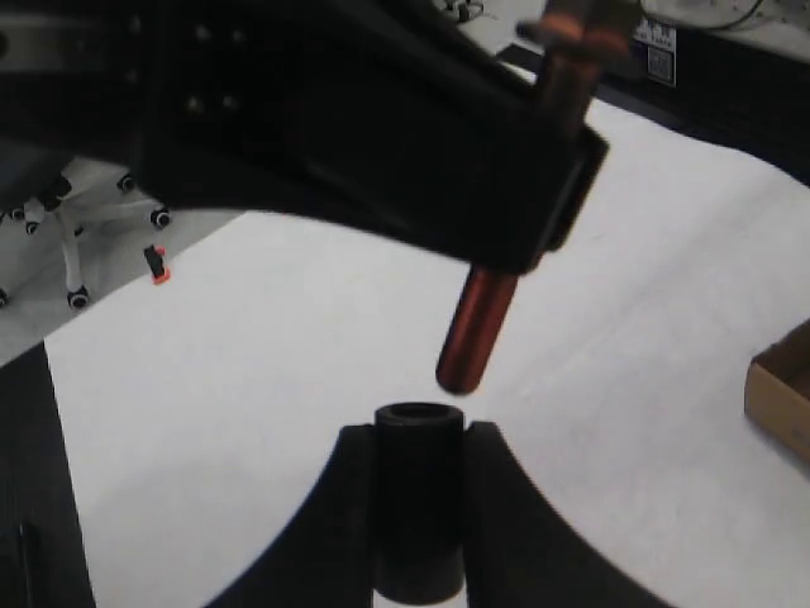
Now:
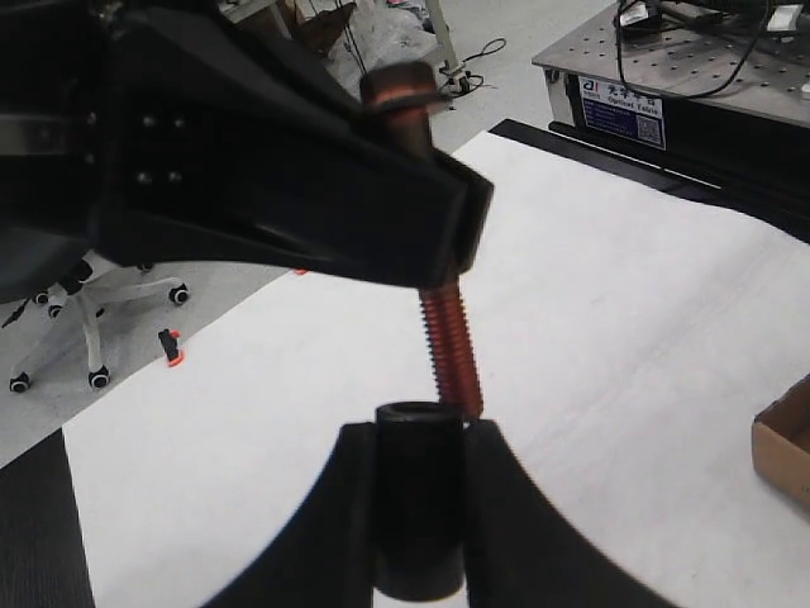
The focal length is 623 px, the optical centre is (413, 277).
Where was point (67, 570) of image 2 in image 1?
[50, 483]
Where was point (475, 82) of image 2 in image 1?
[474, 11]
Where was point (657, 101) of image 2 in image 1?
[671, 33]
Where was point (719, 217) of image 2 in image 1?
[727, 158]
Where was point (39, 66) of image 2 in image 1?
out of view
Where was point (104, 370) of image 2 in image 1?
[83, 290]
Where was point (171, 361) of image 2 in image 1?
[157, 279]
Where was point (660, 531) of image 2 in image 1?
[646, 466]
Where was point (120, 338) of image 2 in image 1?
[100, 258]
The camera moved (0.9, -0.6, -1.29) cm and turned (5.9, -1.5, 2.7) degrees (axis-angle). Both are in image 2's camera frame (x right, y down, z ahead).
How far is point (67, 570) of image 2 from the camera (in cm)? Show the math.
Match in image 1: (50, 483)
Lens distortion: small
Without the rotation = (50, 483) rotated by (-5.9, 1.5, -2.7) degrees = (69, 570)
Parallax in x = 69 - 67 = 2 px, too small to triangulate
Estimated depth ≈ 51.1 cm
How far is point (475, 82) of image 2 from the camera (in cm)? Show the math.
Match in image 1: (474, 11)
Lens distortion: small
Without the rotation = (474, 11) rotated by (-5.9, 1.5, -2.7) degrees = (477, 80)
Parallax in x = 477 - 475 = 2 px, too small to triangulate
Estimated depth ≈ 252.2 cm
